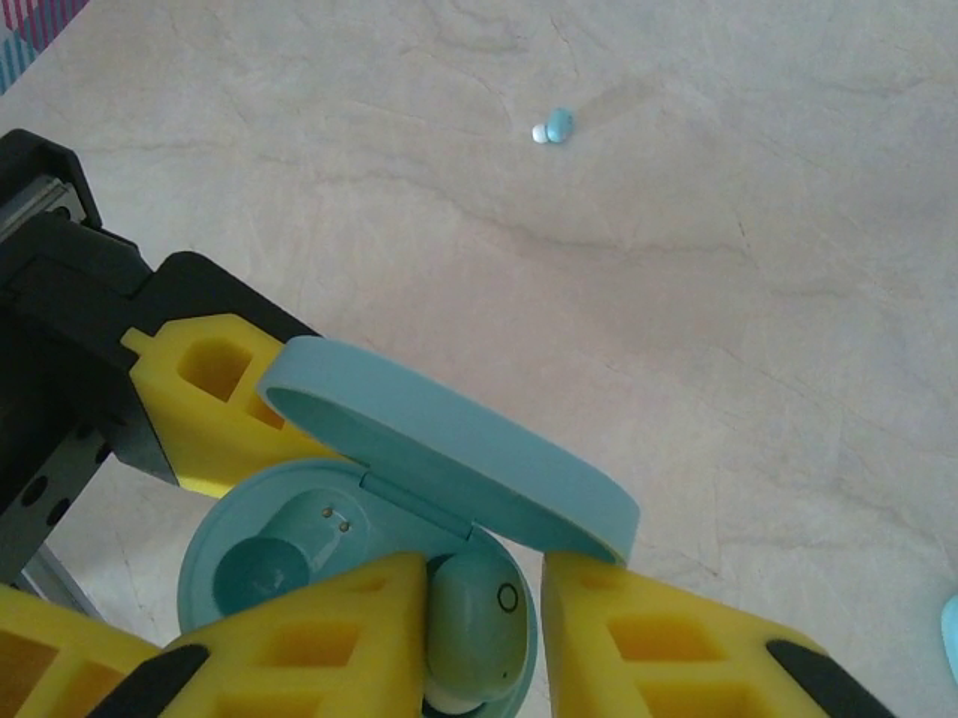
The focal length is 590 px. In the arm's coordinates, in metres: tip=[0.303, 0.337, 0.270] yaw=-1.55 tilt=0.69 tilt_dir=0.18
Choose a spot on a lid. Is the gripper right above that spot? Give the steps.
Lid: pixel (448, 449)
Where the gripper would land: (481, 582)
Offset right in the image ≈ -0.001 m
Offset up in the image ≈ 0.019 m
Image right, in the arm's axes = (cos(yaw), sin(yaw)) = (cos(-1.55), sin(-1.55)) = (0.021, -1.000)
Image up, in the arm's axes = (-sin(yaw), cos(yaw)) = (1.000, 0.021)
Move = offset right × image right + offset up × image up = -0.001 × (0.021, -1.000) + 0.019 × (1.000, 0.021) = (0.019, 0.001) m
New position = tip + move = (0.303, 0.337) + (0.019, 0.001) = (0.322, 0.338) m
Distance to move = √(0.019² + 0.001²) = 0.019 m
Lined up (within 0.02 m)? 0.019 < 0.02, so yes
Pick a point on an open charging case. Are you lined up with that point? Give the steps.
Open charging case: pixel (198, 572)
Where the gripper would land: (481, 582)
Offset right in the image ≈ -0.043 m
Offset up in the image ≈ 0.002 m
Image right, in the arm's axes = (cos(yaw), sin(yaw)) = (cos(-1.55), sin(-1.55)) = (0.021, -1.000)
Image up, in the arm's axes = (-sin(yaw), cos(yaw)) = (1.000, 0.021)
Move = offset right × image right + offset up × image up = -0.043 × (0.021, -1.000) + 0.002 × (1.000, 0.021) = (0.001, 0.043) m
New position = tip + move = (0.303, 0.337) + (0.001, 0.043) = (0.304, 0.380) m
Distance to move = √(0.001² + 0.043²) = 0.043 m
Lined up (within 0.02 m)? 0.043 ≥ 0.02, so no
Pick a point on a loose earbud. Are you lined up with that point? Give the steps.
Loose earbud: pixel (554, 126)
Where the gripper would land: (481, 582)
Offset right in the image ≈ 0.019 m
Offset up in the image ≈ 0.242 m
Image right, in the arm's axes = (cos(yaw), sin(yaw)) = (cos(-1.55), sin(-1.55)) = (0.021, -1.000)
Image up, in the arm's axes = (-sin(yaw), cos(yaw)) = (1.000, 0.021)
Move = offset right × image right + offset up × image up = 0.019 × (0.021, -1.000) + 0.242 × (1.000, 0.021) = (0.242, -0.014) m
New position = tip + move = (0.303, 0.337) + (0.242, -0.014) = (0.545, 0.323) m
Distance to move = √(0.242² + (-0.014)²) = 0.242 m
Lined up (within 0.02 m)? 0.242 ≥ 0.02, so no
